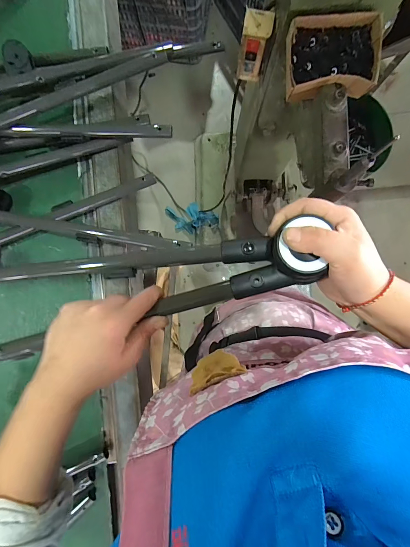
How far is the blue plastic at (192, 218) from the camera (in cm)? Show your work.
Endpoints: (165, 209), (218, 223)
True size ≈ 24.3 cm
Size in the image = √((218 - 165)² + (223 - 209)²) = 55 px
Focal length ≈ 290 px
Depth = focal length × true size / size in the image = 290 × 24.3 / 55 = 128.1 cm
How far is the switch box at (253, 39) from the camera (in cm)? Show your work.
Endpoints: (261, 10), (249, 81)
True size ≈ 13.3 cm
Size in the image = √((261 - 249)² + (81 - 10)²) = 72 px
Depth = focal length × true size / size in the image = 290 × 13.3 / 72 = 53.6 cm
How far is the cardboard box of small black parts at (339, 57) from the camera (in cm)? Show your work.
Endpoints: (285, 57), (381, 57)
True size ≈ 14.6 cm
Size in the image = 381 - 285 = 96 px
Depth = focal length × true size / size in the image = 290 × 14.6 / 96 = 44.1 cm
